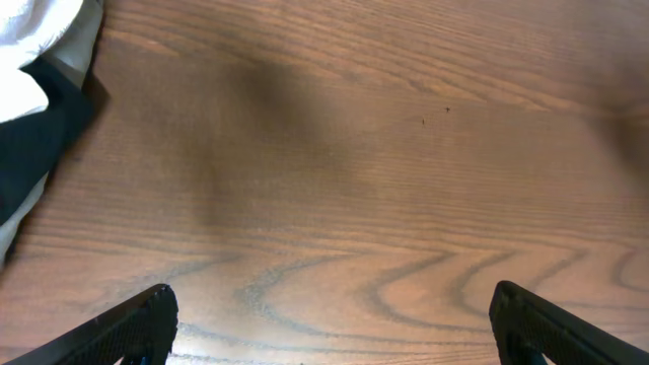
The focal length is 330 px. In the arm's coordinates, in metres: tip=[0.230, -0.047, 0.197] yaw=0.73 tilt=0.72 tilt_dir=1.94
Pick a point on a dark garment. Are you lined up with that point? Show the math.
Dark garment: at (37, 136)
Where the gripper would land if lowered vertically: (255, 267)
Offset right in the picture ≈ -0.147 m
Offset up in the picture ≈ 0.085 m
Picture right, in the arm's axes = (cos(yaw), sin(yaw)) = (cos(0.73), sin(0.73)) = (0.745, 0.667)
Picture up, in the arm's axes = (-sin(yaw), cos(yaw)) = (-0.667, 0.745)
Move = offset right * picture right + offset up * picture up = -0.147 * (0.745, 0.667) + 0.085 * (-0.667, 0.745) = (-0.166, -0.035) m
Goal = tip + move = (0.230, -0.047) + (-0.166, -0.035) = (0.064, -0.082) m
Length of the move = sqrt((-0.166)^2 + (-0.035)^2) = 0.170 m
Lined up (within 0.02 m)? 0.170 >= 0.02, so no
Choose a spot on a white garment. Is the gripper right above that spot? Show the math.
White garment: at (34, 19)
Where the gripper would land if lowered vertically: (255, 267)
Offset right in the picture ≈ -0.153 m
Offset up in the picture ≈ 0.157 m
Picture right, in the arm's axes = (cos(yaw), sin(yaw)) = (cos(0.73), sin(0.73)) = (0.745, 0.667)
Picture up, in the arm's axes = (-sin(yaw), cos(yaw)) = (-0.667, 0.745)
Move = offset right * picture right + offset up * picture up = -0.153 * (0.745, 0.667) + 0.157 * (-0.667, 0.745) = (-0.219, 0.015) m
Goal = tip + move = (0.230, -0.047) + (-0.219, 0.015) = (0.011, -0.032) m
Length of the move = sqrt((-0.219)^2 + 0.015^2) = 0.220 m
Lined up (within 0.02 m)? 0.220 >= 0.02, so no
